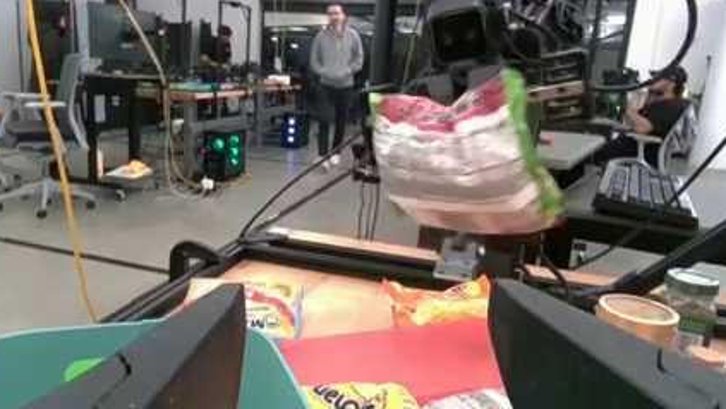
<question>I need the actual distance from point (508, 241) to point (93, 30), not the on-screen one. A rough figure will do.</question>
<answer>Around 458 cm.</answer>
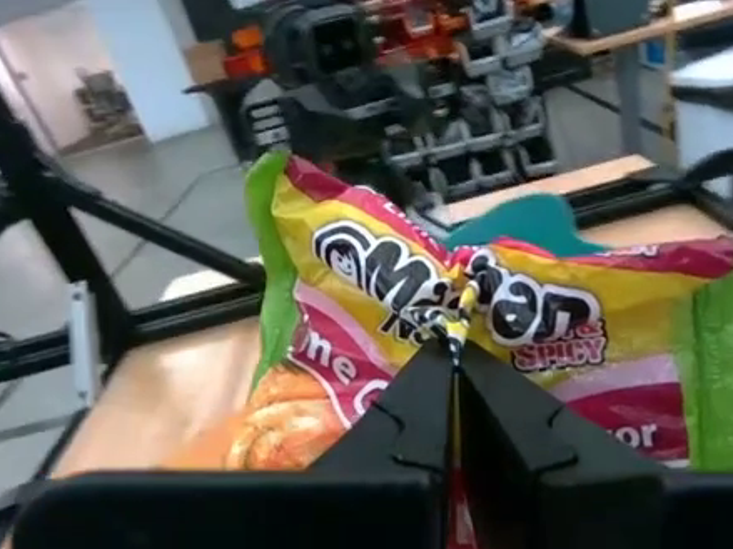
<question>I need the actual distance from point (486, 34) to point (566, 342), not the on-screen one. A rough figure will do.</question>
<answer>Around 216 cm.</answer>
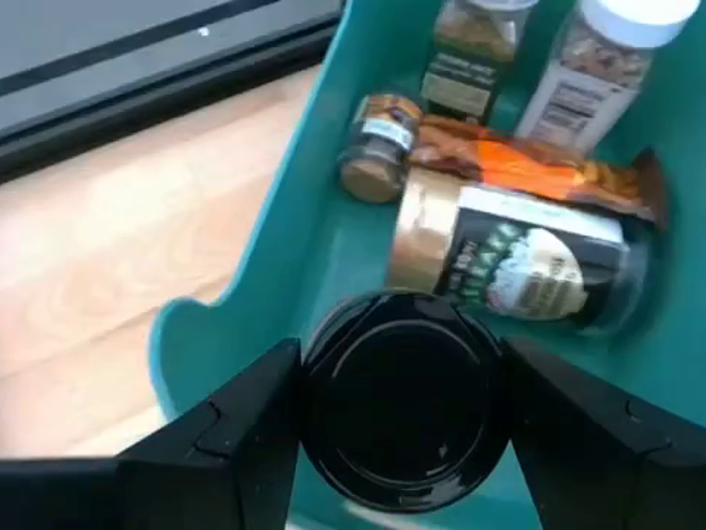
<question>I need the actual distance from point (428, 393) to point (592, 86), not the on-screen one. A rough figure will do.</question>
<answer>Around 19 cm.</answer>
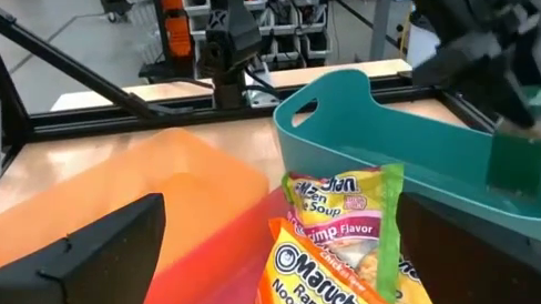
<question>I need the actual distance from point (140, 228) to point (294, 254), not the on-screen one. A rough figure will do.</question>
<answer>Around 20 cm.</answer>
